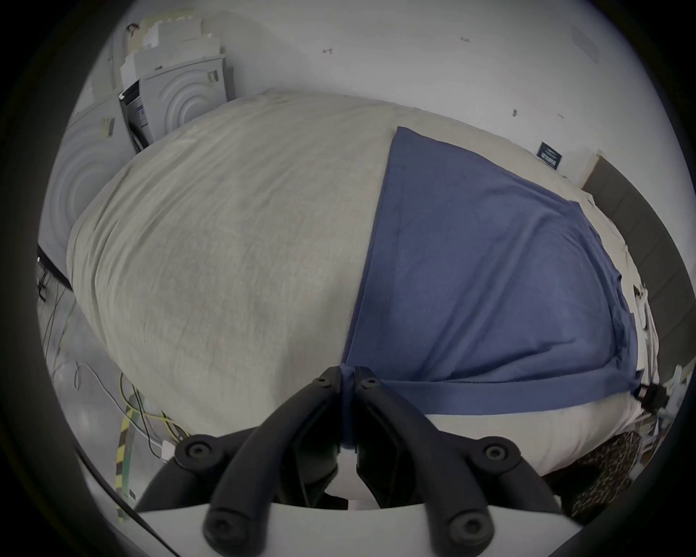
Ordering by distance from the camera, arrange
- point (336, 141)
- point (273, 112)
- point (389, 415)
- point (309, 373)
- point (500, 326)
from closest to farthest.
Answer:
point (389, 415) → point (309, 373) → point (500, 326) → point (336, 141) → point (273, 112)

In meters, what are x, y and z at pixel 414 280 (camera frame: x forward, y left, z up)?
(0.154, -0.051, -0.001)

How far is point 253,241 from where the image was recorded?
166 mm

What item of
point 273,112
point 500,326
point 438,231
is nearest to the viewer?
point 500,326

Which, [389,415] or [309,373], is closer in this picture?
[389,415]

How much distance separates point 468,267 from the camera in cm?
16.5

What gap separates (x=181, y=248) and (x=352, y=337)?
7.24 inches

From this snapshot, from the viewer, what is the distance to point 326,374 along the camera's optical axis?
98 millimetres

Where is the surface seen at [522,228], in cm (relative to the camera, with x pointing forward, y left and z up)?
(21.1, -23.9, 7.0)

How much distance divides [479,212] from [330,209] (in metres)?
0.18

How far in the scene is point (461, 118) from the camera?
717mm

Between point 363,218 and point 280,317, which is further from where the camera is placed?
point 363,218

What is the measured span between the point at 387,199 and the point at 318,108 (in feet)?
1.61

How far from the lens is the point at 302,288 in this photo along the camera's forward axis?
145mm

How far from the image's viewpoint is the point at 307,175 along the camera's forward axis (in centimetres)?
22.5

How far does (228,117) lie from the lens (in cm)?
43.3

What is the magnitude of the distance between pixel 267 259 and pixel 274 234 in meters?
0.03

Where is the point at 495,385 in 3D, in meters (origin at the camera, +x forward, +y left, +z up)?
(0.110, -0.106, -0.077)

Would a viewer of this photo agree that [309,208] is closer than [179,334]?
No

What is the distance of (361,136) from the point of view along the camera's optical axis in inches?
12.25

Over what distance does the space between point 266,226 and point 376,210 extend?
4.20 inches

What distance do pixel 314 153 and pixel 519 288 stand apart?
0.31 metres

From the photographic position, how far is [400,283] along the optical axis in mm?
152
